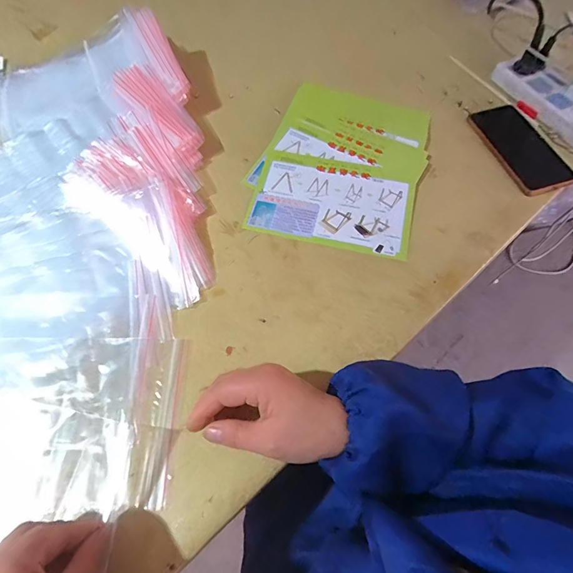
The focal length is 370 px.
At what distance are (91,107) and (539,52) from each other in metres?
0.674

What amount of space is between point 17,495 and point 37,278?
22.2cm

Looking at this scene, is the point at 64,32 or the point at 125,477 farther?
the point at 64,32

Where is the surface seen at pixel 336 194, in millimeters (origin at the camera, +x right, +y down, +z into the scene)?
(67, -122, 494)

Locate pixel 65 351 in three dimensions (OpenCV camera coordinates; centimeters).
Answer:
(-23.2, 6.9, 39.1)

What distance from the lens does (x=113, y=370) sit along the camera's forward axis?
384 mm

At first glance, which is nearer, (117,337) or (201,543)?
(201,543)

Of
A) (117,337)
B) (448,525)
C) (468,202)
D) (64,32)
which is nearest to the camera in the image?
(448,525)

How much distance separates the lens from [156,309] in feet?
1.356

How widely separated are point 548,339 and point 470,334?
10.40 inches

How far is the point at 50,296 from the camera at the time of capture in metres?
0.417

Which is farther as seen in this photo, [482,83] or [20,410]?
[482,83]

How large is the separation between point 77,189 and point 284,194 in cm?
26.1

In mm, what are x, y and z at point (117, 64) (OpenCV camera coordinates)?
(-258, -339, 566)

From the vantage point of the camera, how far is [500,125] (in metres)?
0.582

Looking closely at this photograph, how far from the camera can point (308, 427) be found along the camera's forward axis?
29.0 centimetres

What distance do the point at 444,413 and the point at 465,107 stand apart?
0.502 meters

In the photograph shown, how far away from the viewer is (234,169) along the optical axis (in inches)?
20.50

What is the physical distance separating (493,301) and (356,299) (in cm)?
93.3

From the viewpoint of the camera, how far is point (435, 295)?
428 mm

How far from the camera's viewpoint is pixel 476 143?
1.730 ft

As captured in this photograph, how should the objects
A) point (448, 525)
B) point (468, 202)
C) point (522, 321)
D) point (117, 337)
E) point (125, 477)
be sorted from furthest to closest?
1. point (522, 321)
2. point (468, 202)
3. point (117, 337)
4. point (125, 477)
5. point (448, 525)

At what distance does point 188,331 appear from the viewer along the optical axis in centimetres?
40.7
